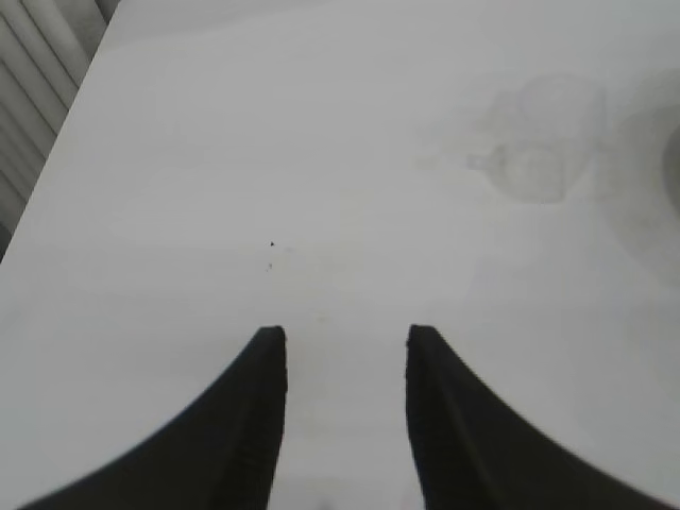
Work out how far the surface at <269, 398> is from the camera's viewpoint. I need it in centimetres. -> 10.0 centimetres
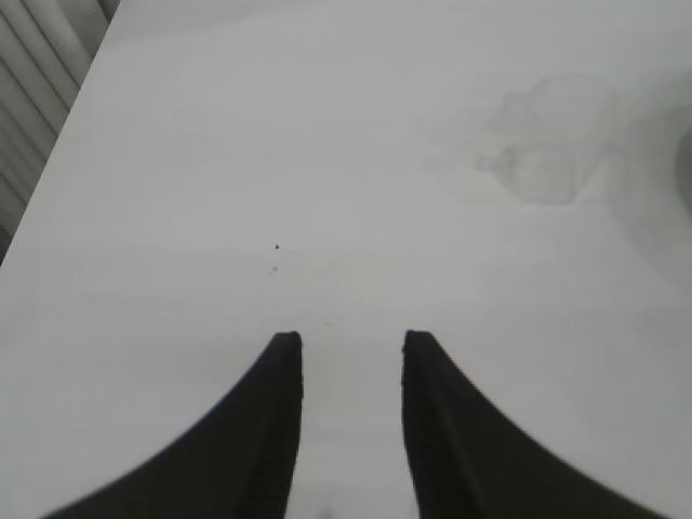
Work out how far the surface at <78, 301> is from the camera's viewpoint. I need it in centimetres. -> 40.5 centimetres
